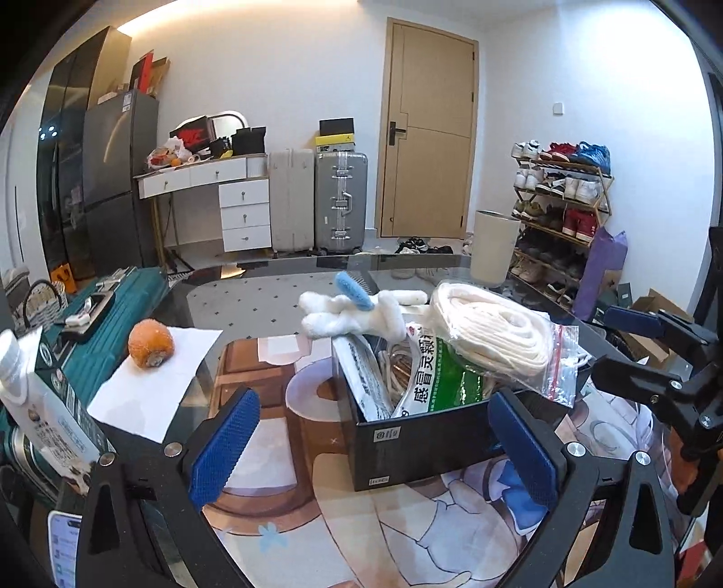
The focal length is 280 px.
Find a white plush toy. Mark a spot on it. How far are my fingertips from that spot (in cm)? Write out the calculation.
Where the fingertips would meet: at (373, 385), depth ≈ 13.1 cm
White plush toy: at (340, 315), depth ≈ 16.2 cm
Forward = object depth - fingertip depth = 16.2 - 13.1 = 3.1 cm
Right of the fingertips ≈ -2.0 cm
Down from the fingertips ≈ -3.4 cm
Distance = sqrt(forward^2 + right^2 + down^2) = sqrt(3.1^2 + (-2.0)^2 + (-3.4)^2) = 5.0 cm
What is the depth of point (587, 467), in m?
0.053
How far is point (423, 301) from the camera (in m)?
0.188
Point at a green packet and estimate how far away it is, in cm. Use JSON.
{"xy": [440, 382], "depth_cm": 17.0}
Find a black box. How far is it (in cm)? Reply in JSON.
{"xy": [402, 450], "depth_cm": 13.5}
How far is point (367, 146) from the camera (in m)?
2.016
